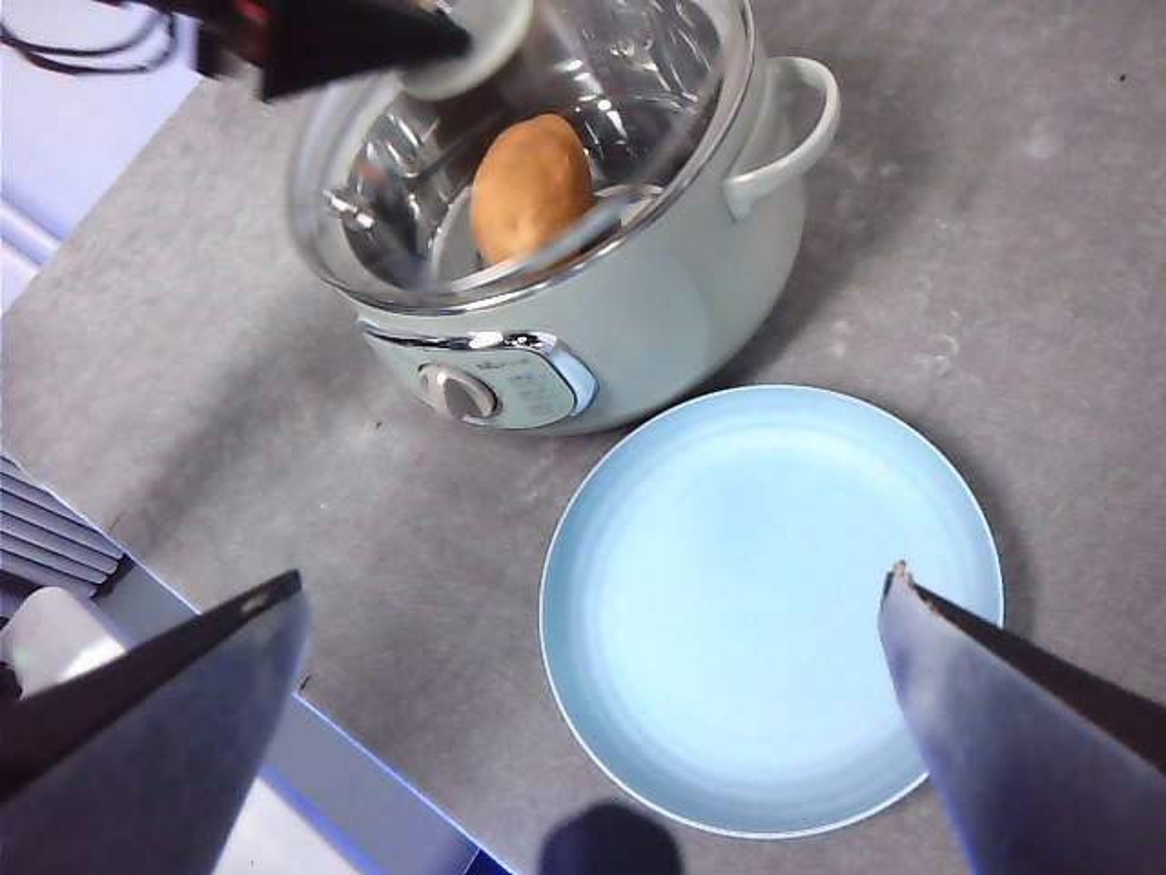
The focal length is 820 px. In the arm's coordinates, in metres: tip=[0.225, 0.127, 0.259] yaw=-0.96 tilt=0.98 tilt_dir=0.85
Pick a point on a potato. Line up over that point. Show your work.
Potato: at (529, 185)
Where the gripper would land: (789, 813)
Offset right in the image ≈ -0.082 m
Offset up in the image ≈ 0.276 m
Image right, in the arm's axes = (cos(yaw), sin(yaw)) = (cos(-0.96), sin(-0.96)) = (0.574, -0.819)
Image up, in the arm's axes = (-sin(yaw), cos(yaw)) = (0.819, 0.574)
Move = offset right × image right + offset up × image up = -0.082 × (0.574, -0.819) + 0.276 × (0.819, 0.574) = (0.179, 0.226) m
New position = tip + move = (0.225, 0.127) + (0.179, 0.226) = (0.404, 0.353) m
Distance to move = √(0.179² + 0.226²) = 0.288 m
Lined up to begin with (within 0.02 m)? 0.288 ≥ 0.02, so no
